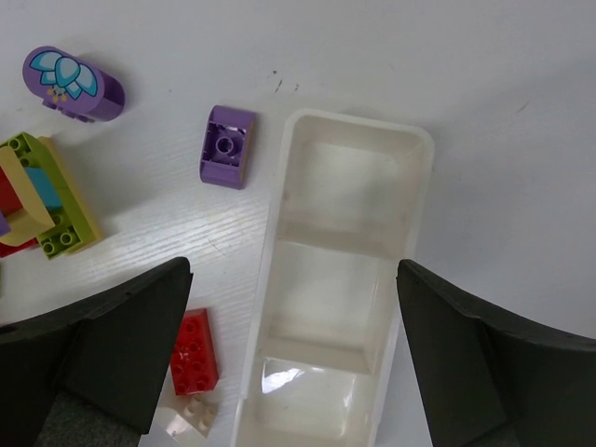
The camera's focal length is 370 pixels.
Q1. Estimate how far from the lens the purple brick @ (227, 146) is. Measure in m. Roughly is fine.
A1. 0.29 m.

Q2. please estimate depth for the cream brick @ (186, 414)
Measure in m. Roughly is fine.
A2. 0.28 m.

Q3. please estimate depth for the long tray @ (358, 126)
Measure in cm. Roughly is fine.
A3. 24 cm.

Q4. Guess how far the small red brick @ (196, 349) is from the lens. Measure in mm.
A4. 291 mm.

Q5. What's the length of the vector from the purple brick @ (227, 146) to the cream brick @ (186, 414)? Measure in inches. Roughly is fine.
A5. 8 in.

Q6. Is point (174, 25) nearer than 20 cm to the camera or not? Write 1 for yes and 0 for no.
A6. 0

